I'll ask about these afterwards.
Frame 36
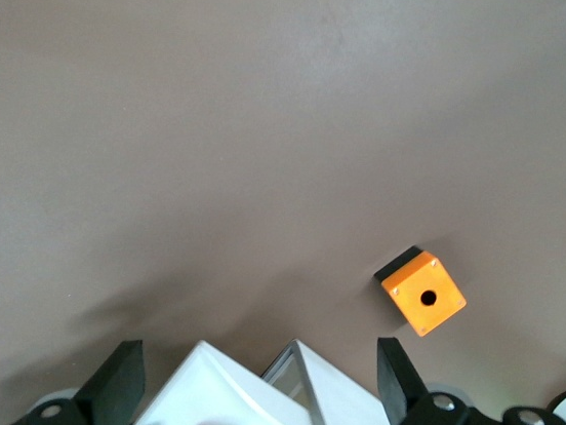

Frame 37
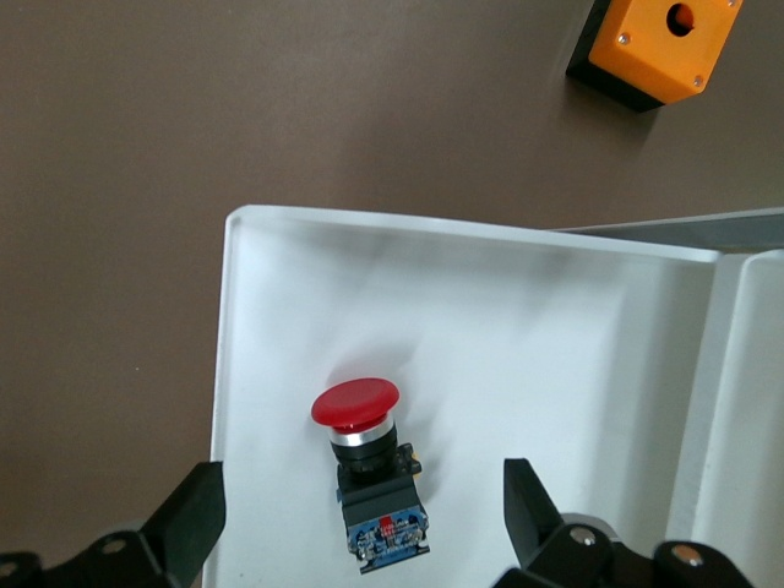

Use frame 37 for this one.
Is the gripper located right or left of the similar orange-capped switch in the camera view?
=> left
